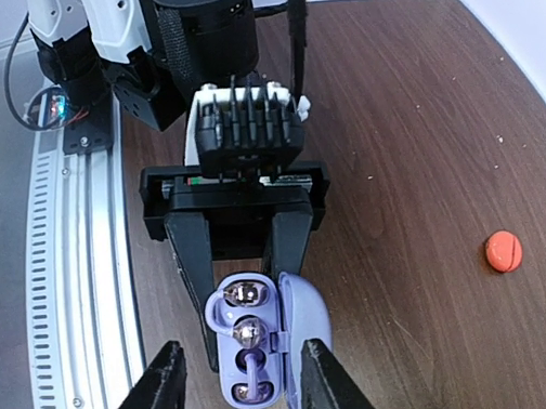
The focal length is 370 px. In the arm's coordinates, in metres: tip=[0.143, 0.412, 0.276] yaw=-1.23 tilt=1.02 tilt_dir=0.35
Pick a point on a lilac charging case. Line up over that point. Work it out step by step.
Lilac charging case: at (295, 318)
Going straight down, the gripper lands at: (245, 367)
Offset right in the image ≈ 0.019 m
Offset up in the image ≈ 0.018 m
Image right, in the arm's axes = (cos(yaw), sin(yaw)) = (cos(-1.23), sin(-1.23)) = (0.334, -0.942)
Image up, in the arm's axes = (-sin(yaw), cos(yaw)) = (0.942, 0.334)
Move = offset right · image right + offset up · image up = 0.019 · (0.334, -0.942) + 0.018 · (0.942, 0.334) = (0.023, -0.012) m
New position = tip + move = (0.143, 0.412) + (0.023, -0.012) = (0.166, 0.400) m
Distance to move = √(0.023² + (-0.012)²) = 0.026 m
Already lined up (within 0.02 m)? 0.026 ≥ 0.02, so no
